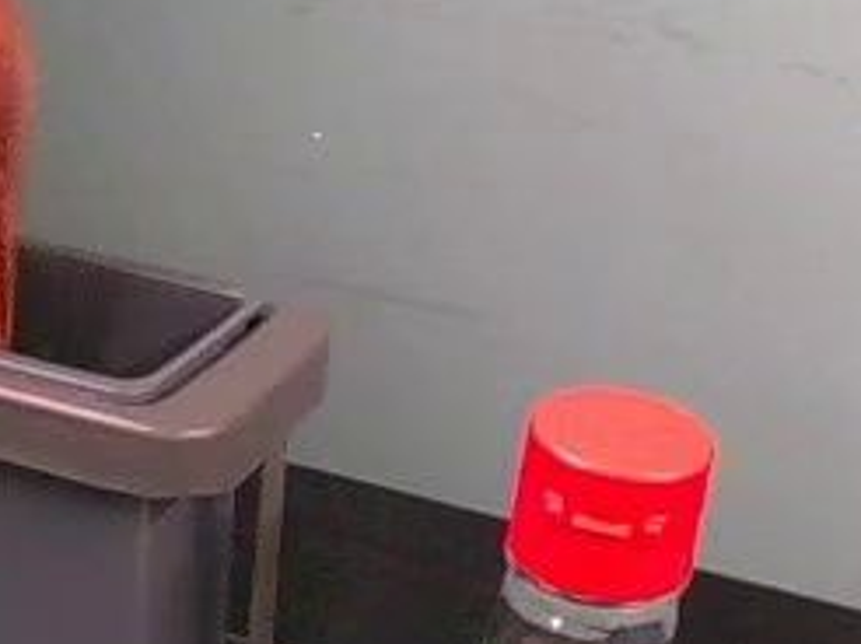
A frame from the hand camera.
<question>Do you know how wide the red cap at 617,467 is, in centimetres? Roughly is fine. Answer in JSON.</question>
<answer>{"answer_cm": 3}</answer>
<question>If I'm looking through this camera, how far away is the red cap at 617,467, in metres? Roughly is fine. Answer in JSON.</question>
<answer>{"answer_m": 0.20}</answer>
